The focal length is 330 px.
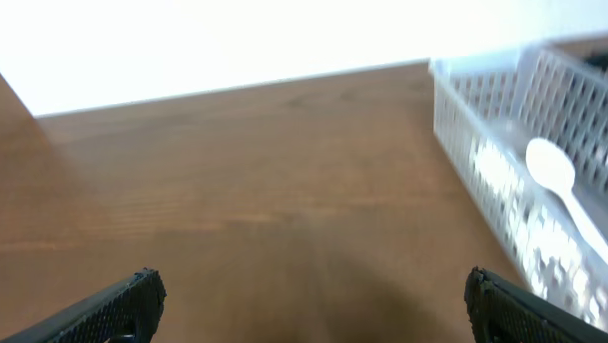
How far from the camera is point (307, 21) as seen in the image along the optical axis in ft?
1.777

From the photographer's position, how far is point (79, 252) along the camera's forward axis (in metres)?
0.339

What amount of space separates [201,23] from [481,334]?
1.912 ft

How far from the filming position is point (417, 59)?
584 millimetres

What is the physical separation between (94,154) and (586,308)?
579 mm

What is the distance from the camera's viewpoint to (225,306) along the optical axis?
0.872 feet

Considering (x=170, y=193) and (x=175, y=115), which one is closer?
(x=170, y=193)

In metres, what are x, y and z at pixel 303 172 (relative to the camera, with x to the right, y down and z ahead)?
(-0.001, 0.001, 0.386)

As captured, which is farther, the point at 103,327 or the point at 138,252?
the point at 138,252

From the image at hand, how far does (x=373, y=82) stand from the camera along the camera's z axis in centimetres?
54.1

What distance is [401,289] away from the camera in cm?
25.3

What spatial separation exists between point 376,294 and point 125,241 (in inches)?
10.27

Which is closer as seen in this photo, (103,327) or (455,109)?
(103,327)

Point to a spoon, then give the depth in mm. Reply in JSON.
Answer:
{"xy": [553, 172], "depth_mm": 305}

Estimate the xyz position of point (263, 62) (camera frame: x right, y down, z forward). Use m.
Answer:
(-0.073, -0.195, 0.584)

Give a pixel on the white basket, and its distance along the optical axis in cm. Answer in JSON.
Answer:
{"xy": [508, 122], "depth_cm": 39.3}

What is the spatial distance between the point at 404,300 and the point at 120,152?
0.445 m

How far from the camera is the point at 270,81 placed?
1.989 feet

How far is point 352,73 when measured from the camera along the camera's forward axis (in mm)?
582
